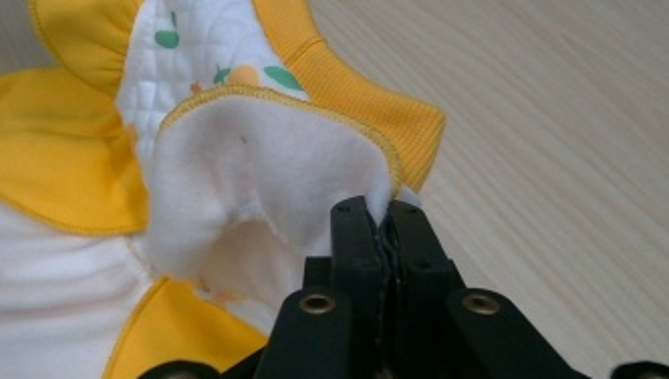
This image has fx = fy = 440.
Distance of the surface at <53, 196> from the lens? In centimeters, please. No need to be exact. 19 cm
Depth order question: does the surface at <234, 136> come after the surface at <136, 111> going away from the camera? No
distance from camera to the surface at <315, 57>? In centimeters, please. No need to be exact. 13 cm
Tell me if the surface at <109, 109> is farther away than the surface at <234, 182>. Yes
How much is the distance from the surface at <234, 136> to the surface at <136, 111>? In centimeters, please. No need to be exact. 8 cm
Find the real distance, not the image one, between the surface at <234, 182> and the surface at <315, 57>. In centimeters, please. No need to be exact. 5 cm
